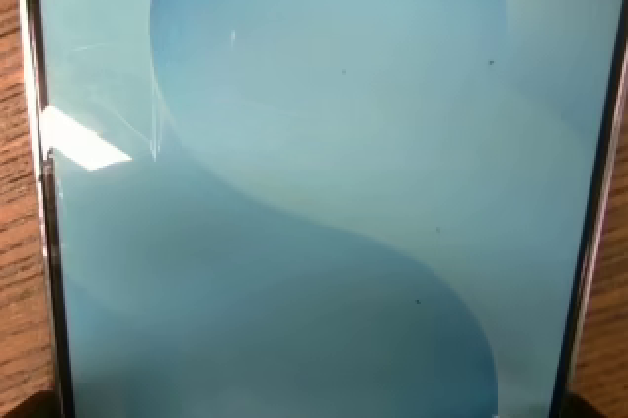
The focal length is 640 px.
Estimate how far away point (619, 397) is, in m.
0.10
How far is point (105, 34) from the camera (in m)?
0.07
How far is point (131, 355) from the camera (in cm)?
8.6
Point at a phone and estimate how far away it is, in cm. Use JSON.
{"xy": [332, 16], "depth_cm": 7.4}
